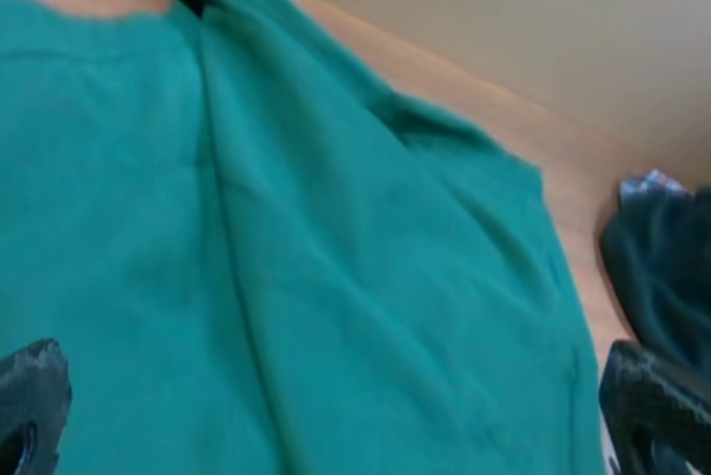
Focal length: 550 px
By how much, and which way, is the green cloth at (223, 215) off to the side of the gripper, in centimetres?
left: 6.1
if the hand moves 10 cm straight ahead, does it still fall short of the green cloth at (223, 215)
Yes.
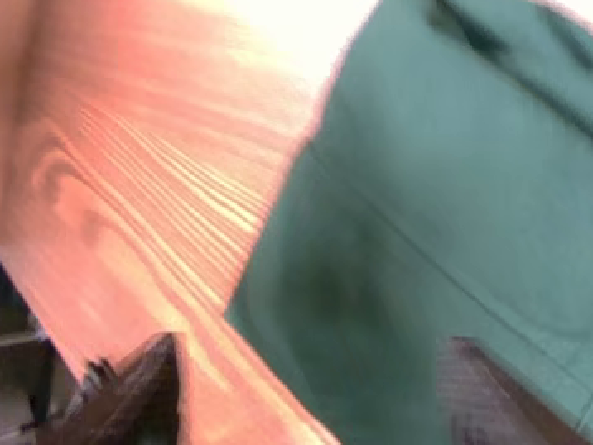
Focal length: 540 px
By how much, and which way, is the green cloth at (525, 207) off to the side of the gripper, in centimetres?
right: 9.0
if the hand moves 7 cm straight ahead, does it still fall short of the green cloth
Yes.
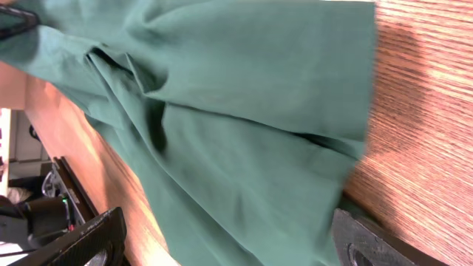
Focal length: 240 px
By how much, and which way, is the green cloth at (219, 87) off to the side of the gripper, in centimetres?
left: 1.3
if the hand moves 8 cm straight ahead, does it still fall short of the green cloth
Yes.
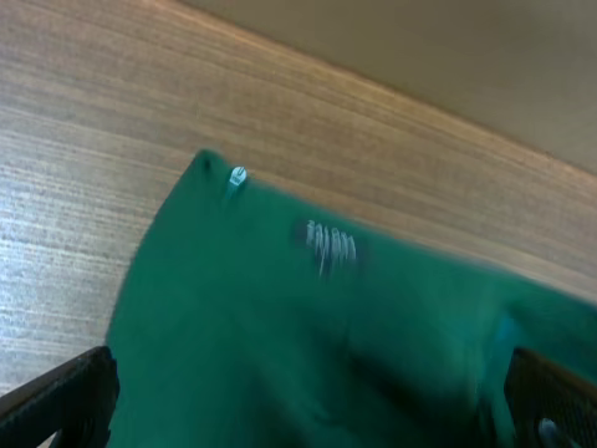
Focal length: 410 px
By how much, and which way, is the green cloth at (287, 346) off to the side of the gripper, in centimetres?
left: 1.6
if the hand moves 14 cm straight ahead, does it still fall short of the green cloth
No.
